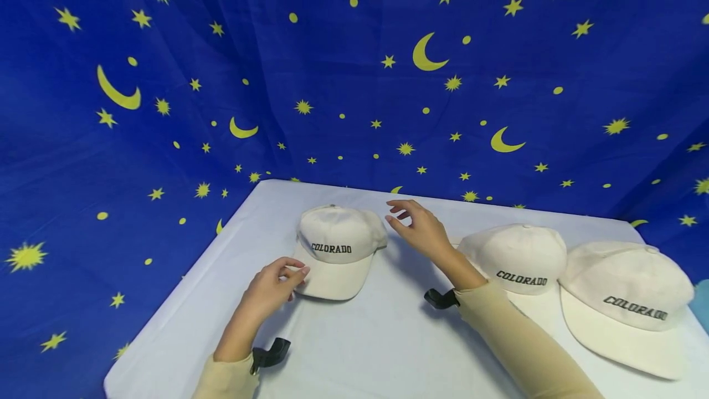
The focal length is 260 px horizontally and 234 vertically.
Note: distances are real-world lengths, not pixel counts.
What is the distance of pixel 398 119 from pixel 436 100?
3.65 inches

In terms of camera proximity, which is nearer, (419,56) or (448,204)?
(419,56)

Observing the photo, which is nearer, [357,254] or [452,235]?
[357,254]

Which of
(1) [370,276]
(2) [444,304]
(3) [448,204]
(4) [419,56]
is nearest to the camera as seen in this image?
(2) [444,304]

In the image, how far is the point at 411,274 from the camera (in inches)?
22.22

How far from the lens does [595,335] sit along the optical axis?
50.5cm

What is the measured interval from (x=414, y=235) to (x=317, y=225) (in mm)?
198

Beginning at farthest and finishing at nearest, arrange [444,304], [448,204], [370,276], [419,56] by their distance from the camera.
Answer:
[448,204], [370,276], [419,56], [444,304]

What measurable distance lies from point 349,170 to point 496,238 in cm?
40.8

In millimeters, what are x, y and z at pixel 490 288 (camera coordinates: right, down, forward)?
(208, 154, 408)

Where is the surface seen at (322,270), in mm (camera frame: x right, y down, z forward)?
(-70, 161, 533)

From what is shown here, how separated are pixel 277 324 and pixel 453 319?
0.333 metres

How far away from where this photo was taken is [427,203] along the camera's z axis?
699mm

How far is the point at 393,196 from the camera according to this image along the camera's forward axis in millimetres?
739

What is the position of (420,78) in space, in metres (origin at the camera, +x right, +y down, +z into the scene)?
(0.128, -0.271, 0.525)

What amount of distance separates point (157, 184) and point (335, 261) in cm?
35.8

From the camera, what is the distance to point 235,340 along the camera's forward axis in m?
0.357

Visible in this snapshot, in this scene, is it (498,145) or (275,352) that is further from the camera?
(498,145)

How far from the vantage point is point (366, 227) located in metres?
0.550

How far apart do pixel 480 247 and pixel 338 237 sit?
0.945 ft

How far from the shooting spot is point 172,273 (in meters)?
0.543

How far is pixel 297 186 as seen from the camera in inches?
31.29

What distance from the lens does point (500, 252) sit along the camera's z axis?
492 mm
